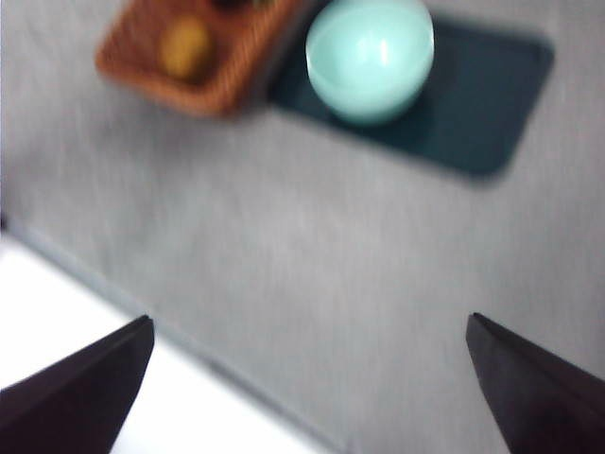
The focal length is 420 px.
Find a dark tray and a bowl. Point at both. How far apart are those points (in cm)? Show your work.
Dark tray: pixel (465, 123), depth ≈ 41.9 cm
Bowl: pixel (371, 47), depth ≈ 45.2 cm
Gap across the image ≈ 12.4 cm
Depth gap = 45.2 - 41.9 = 3.3 cm
Total distance = √(gap across the image² + depth gap²) = √(12.4² + 3.3²) = 12.8 cm
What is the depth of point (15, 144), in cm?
55.5
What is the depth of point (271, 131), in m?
0.47
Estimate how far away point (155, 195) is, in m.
0.47
